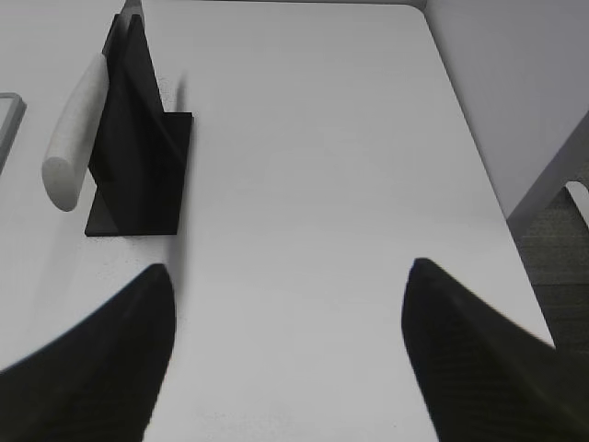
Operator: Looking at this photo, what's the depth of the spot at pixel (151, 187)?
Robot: 0.435 m.
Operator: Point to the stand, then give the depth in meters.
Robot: (139, 166), 0.401 m
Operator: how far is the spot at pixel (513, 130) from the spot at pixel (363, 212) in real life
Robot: 0.166 m.
